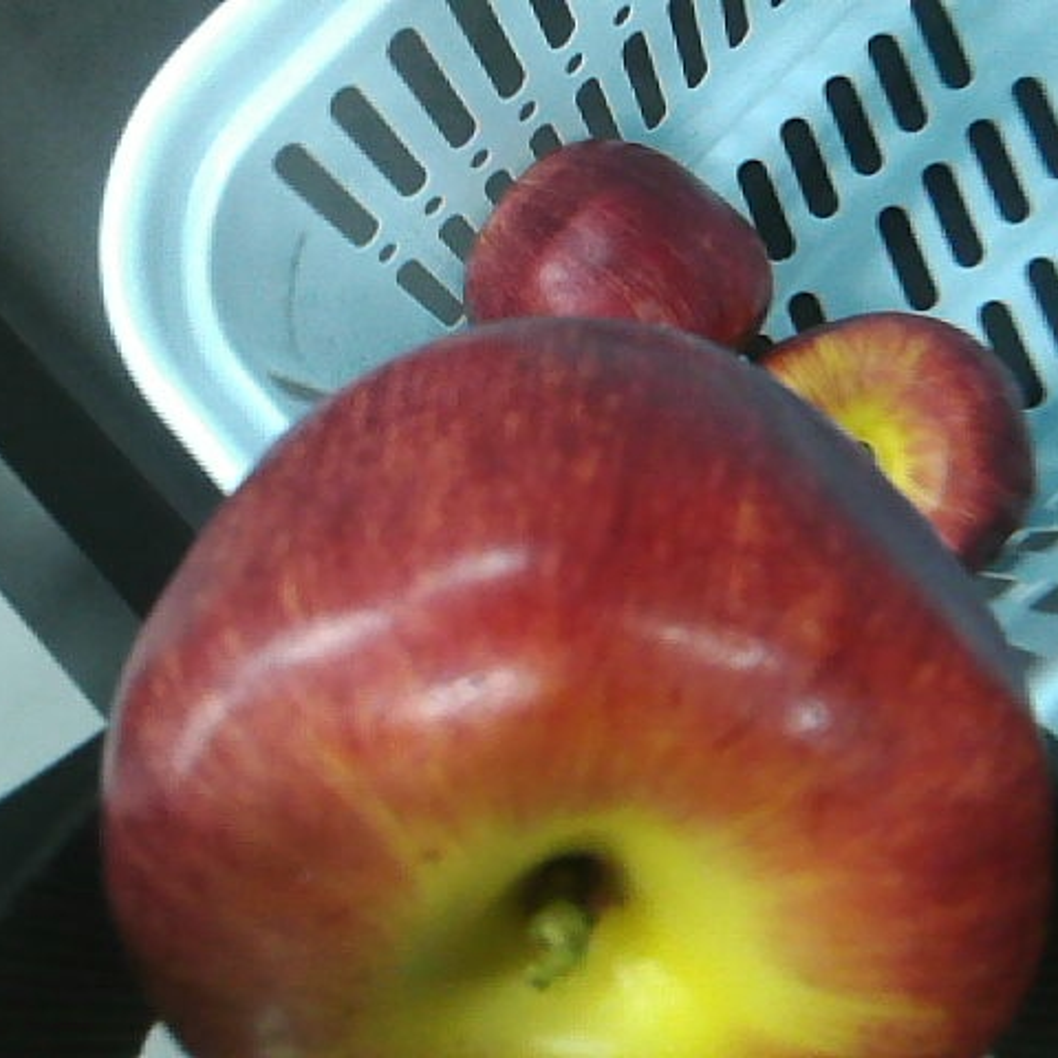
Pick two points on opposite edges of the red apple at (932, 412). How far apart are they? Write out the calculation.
Physical size ~ 6.4 cm
Edge pixels: (840, 322), (1027, 506)
Size in the image = sqrt((1027 - 840)**2 + (506 - 322)**2) = 262 px
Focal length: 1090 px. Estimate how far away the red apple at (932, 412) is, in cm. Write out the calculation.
Depth = focal length * physical size / size in the image = 1090 * 6.4 / 262 = 26.6 cm
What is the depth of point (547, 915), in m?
0.09
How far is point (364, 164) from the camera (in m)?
0.24
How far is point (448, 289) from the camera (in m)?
0.30
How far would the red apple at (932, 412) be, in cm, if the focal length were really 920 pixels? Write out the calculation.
Depth = focal length * physical size / size in the image = 920 * 6.4 / 262 = 22.5 cm
